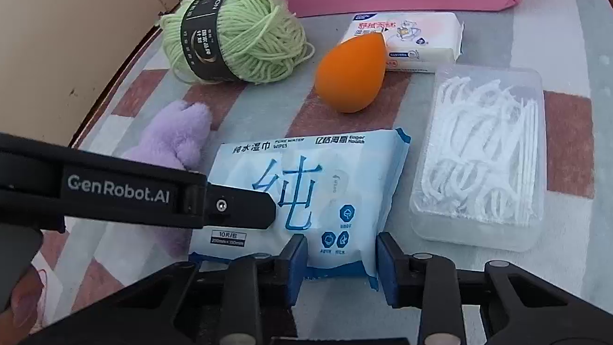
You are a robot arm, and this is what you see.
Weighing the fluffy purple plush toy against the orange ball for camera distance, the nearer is the orange ball.
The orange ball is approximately 4 cm in width.
